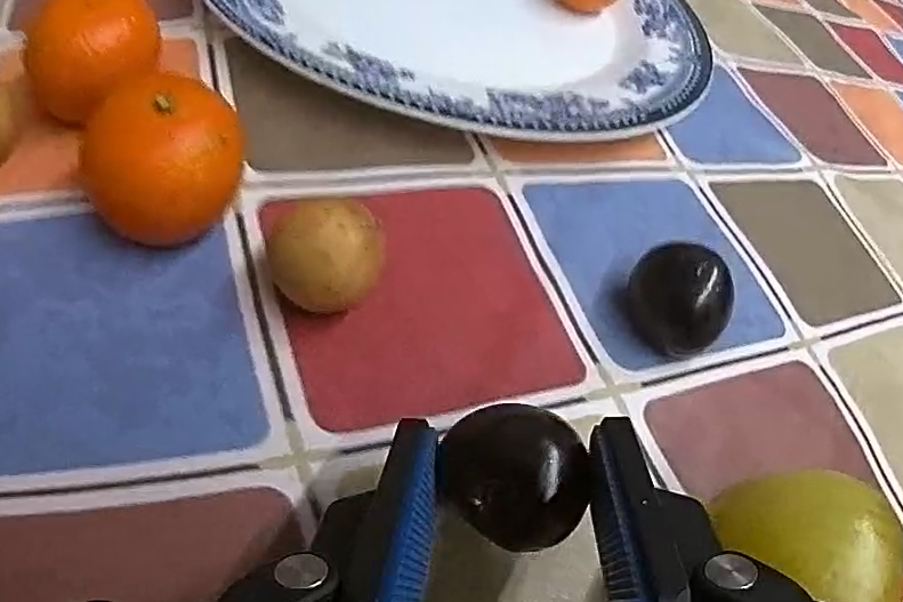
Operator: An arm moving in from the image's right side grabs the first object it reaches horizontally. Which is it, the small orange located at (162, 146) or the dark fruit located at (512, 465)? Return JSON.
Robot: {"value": "the dark fruit"}
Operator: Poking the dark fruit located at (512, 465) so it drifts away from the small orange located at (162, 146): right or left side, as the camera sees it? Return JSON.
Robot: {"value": "left"}
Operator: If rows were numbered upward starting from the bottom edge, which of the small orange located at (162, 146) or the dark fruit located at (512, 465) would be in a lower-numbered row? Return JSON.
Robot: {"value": "the dark fruit"}
